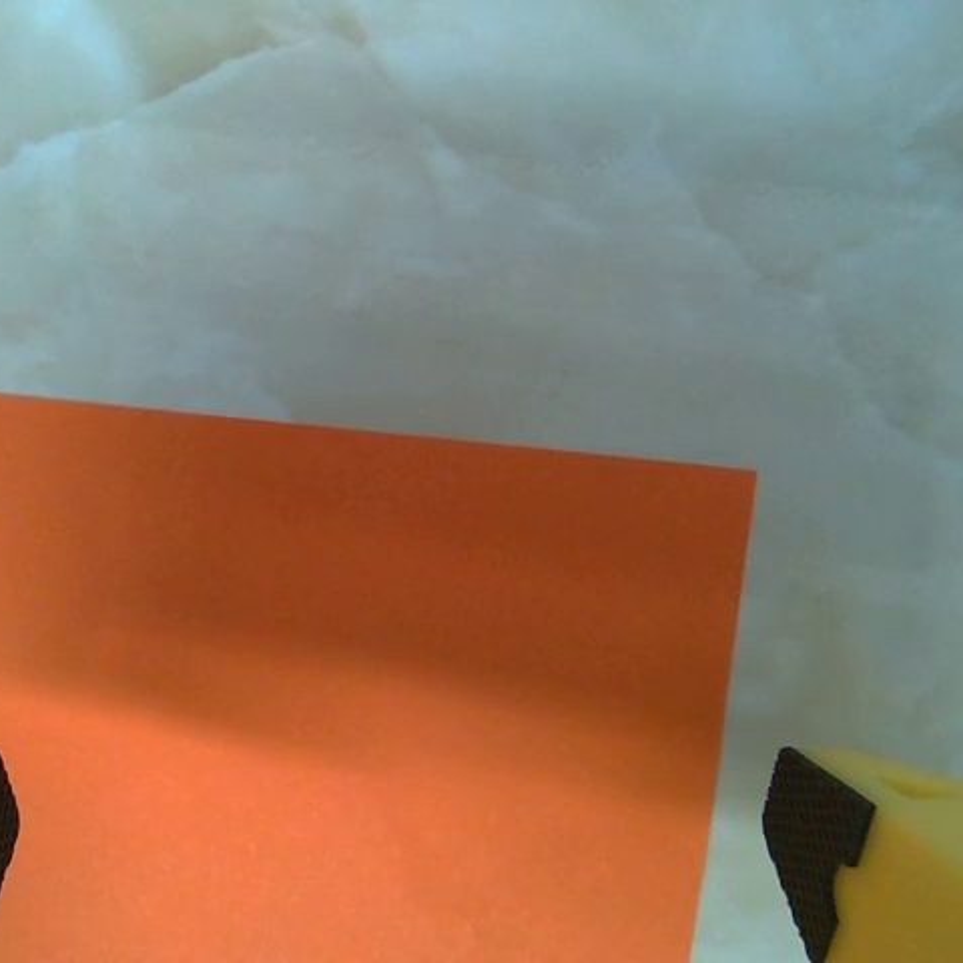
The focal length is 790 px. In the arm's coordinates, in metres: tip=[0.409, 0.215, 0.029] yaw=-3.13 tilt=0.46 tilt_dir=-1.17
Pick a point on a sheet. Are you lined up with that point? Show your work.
Sheet: at (247, 681)
Going straight down, the gripper lands at: (416, 735)
Offset right in the image ≈ -0.025 m
Offset up in the image ≈ 0.006 m
Image right, in the arm's axes = (cos(yaw), sin(yaw)) = (cos(-3.13), sin(-3.13)) = (-1.000, -0.012)
Image up, in the arm's axes = (-sin(yaw), cos(yaw)) = (0.012, -1.000)
Move = offset right × image right + offset up × image up = -0.025 × (-1.000, -0.012) + 0.006 × (0.012, -1.000) = (0.025, -0.006) m
New position = tip + move = (0.409, 0.215) + (0.025, -0.006) = (0.434, 0.209) m
Length of the move = √(0.025² + (-0.006)²) = 0.026 m
Lined up (within 0.02 m)? 0.026 ≥ 0.02, so no
